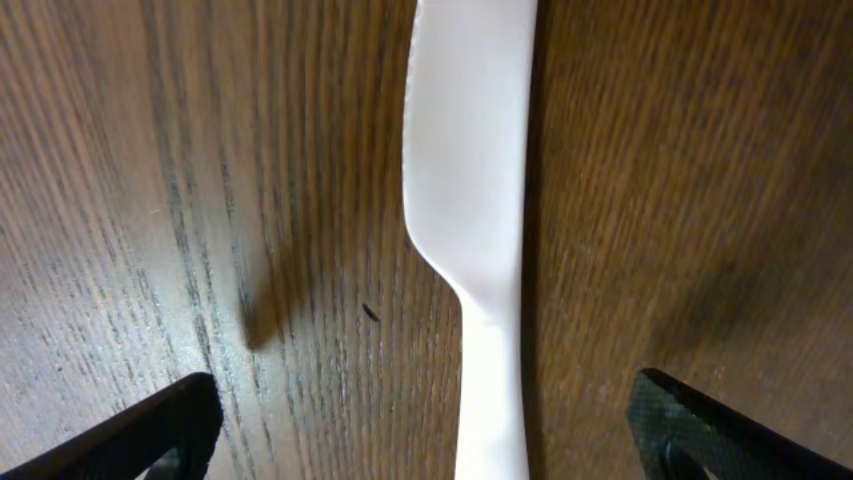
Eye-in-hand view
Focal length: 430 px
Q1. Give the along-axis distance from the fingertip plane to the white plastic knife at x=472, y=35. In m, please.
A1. 0.008

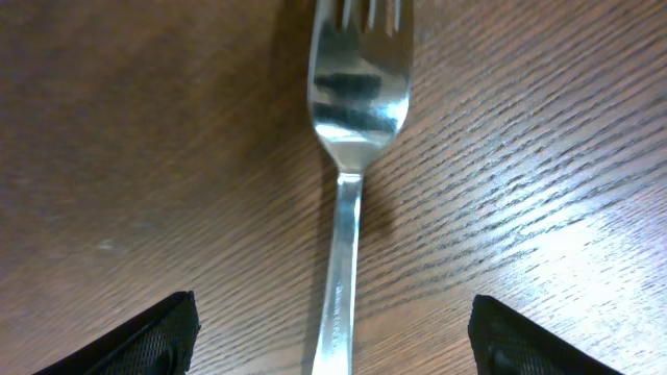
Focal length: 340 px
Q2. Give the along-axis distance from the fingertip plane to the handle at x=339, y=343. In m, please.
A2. 0.020

